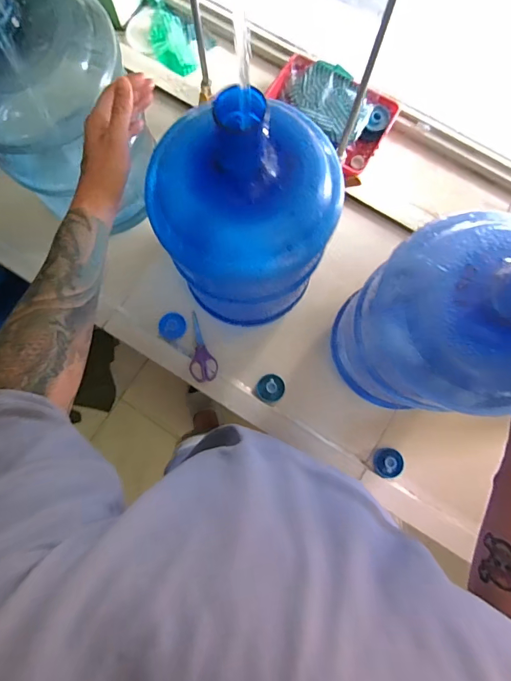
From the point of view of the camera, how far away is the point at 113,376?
4.709ft

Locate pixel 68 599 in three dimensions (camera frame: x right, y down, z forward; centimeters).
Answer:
(-8.4, 11.6, 18.0)

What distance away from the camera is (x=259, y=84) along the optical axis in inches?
37.42

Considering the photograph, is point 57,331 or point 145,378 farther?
point 145,378

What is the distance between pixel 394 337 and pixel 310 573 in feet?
1.108

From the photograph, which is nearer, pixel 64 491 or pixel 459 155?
pixel 64 491

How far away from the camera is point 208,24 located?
89.2 cm

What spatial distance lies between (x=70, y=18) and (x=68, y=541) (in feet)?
2.111

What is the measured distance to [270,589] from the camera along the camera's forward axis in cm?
21.9

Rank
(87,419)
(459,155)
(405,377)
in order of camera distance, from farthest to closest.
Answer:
(87,419) → (459,155) → (405,377)

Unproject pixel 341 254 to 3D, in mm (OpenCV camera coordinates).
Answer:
(183, -183, 853)

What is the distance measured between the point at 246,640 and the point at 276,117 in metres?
0.502

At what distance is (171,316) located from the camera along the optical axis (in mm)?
832

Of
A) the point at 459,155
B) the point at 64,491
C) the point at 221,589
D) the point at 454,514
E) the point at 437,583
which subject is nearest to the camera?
the point at 221,589

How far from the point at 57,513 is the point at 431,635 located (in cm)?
23.6

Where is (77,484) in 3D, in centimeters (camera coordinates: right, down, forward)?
(-12.6, 10.2, 28.2)

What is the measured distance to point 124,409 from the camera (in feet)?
4.758

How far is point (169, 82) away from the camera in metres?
0.912

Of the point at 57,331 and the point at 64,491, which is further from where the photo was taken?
the point at 57,331

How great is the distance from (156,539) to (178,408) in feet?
4.277

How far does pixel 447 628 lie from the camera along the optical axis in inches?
9.66

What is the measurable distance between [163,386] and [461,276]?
1.215 metres

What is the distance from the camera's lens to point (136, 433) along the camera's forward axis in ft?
4.793
